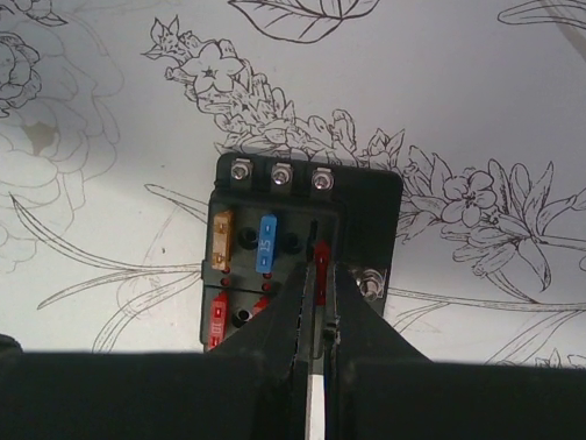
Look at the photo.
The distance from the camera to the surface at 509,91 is 0.16 m.
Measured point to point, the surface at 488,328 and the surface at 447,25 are 0.12 m apart.
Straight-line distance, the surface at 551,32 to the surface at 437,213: 0.08 m.
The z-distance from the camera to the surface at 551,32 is 0.16 m.
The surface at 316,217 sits 0.17 m from the camera.
